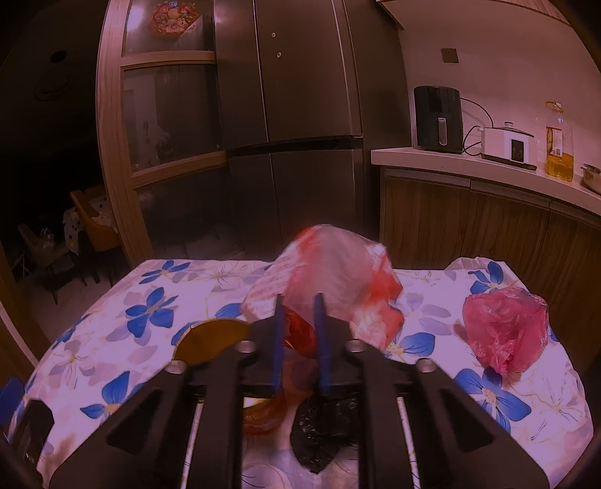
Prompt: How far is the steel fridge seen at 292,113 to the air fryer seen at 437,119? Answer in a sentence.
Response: As the crow flies, the steel fridge seen at 292,113 to the air fryer seen at 437,119 is 0.586 metres.

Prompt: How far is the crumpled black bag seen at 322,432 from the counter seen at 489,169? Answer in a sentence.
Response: The counter seen at 489,169 lies at a distance from the crumpled black bag seen at 322,432 of about 0.714 metres.

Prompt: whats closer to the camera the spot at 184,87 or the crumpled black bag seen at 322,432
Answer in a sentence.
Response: Between the spot at 184,87 and the crumpled black bag seen at 322,432, the lens is nearest to the crumpled black bag seen at 322,432.

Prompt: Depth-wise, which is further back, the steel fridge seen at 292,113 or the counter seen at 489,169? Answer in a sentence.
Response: For the steel fridge seen at 292,113 versus the counter seen at 489,169, the deeper object is the steel fridge.

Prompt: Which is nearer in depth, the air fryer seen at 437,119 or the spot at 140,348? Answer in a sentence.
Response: Of the air fryer seen at 437,119 and the spot at 140,348, nearest the camera position is the spot at 140,348.

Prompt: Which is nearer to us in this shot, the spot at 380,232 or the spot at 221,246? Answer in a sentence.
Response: Between the spot at 380,232 and the spot at 221,246, the lens is nearest to the spot at 380,232.

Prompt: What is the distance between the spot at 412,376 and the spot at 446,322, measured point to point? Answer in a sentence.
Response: The straight-line distance between the spot at 412,376 and the spot at 446,322 is 0.220 metres.

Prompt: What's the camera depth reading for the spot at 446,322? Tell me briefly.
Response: The spot at 446,322 is at a depth of 0.228 metres.

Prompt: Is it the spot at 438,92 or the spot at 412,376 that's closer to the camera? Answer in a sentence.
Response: Between the spot at 412,376 and the spot at 438,92, the nearer to the camera turns out to be the spot at 412,376.

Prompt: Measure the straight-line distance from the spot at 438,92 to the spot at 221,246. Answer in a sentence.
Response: In the real scene, the spot at 438,92 and the spot at 221,246 are separated by 1.353 metres, point to point.

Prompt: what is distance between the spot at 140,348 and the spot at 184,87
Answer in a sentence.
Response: A straight line from the spot at 140,348 to the spot at 184,87 would be 1.186 metres long.

